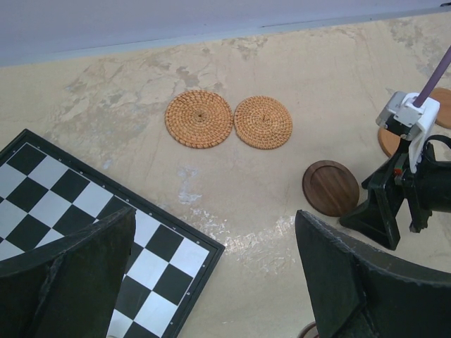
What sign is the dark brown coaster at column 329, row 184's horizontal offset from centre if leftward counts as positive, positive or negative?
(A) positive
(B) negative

B

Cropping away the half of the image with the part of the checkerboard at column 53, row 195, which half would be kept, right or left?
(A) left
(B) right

B

